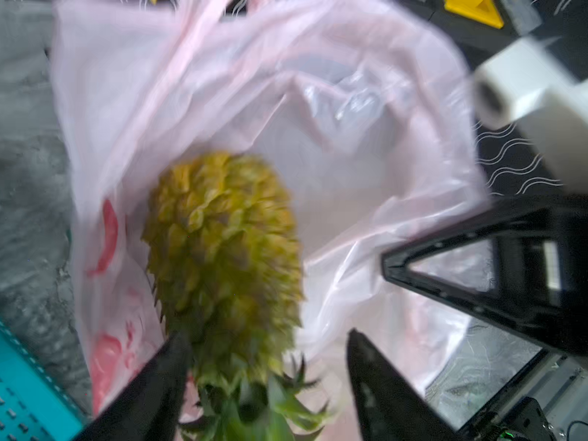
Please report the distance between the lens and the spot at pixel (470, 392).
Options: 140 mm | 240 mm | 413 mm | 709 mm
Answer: 413 mm
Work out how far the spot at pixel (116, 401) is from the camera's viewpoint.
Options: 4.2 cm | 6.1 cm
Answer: 6.1 cm
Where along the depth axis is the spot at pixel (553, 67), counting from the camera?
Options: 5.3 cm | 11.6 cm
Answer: 11.6 cm
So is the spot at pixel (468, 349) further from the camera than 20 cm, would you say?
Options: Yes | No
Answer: Yes
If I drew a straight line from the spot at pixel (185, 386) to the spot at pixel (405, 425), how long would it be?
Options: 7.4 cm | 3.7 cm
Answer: 7.4 cm
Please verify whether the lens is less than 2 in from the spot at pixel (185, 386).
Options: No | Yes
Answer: No
